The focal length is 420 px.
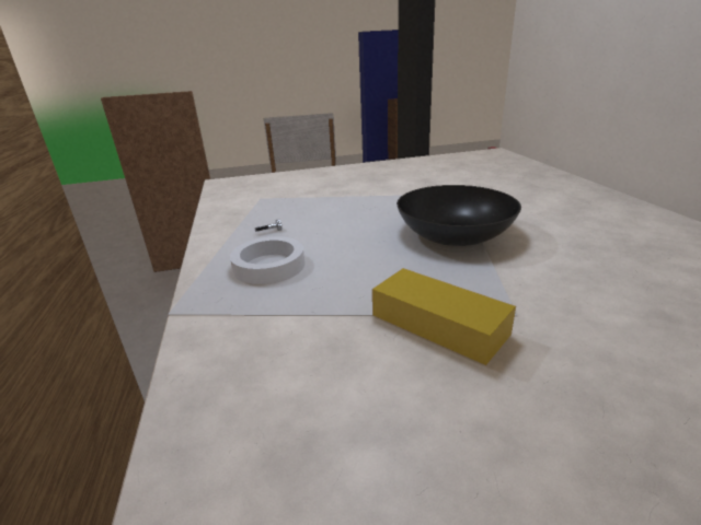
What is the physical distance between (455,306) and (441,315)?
2.1 cm

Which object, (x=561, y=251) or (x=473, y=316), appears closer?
(x=473, y=316)

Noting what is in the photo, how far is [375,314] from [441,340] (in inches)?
3.38

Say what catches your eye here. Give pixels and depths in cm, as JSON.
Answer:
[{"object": "bowl", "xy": [458, 212], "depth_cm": 70.8}, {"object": "block", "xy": [445, 314], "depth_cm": 41.0}]

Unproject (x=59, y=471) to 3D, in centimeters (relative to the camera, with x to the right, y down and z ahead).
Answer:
(-54.7, 39.5, 78.3)

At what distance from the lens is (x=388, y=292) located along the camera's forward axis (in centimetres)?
45.1

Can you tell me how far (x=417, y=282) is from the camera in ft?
1.531

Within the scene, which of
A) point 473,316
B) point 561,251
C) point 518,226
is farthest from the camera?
point 518,226

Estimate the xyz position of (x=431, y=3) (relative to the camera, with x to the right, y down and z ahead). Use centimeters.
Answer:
(40.2, -129.5, 207.8)

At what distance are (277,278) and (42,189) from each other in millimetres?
663

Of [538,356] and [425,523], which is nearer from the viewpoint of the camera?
[425,523]

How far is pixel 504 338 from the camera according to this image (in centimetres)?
41.7

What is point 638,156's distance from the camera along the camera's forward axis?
2.476ft

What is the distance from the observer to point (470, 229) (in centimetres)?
55.9

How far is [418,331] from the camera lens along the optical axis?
43.7 cm

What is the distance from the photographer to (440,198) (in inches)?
28.22

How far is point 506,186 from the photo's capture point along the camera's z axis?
0.866 meters

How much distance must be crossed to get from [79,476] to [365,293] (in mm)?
771
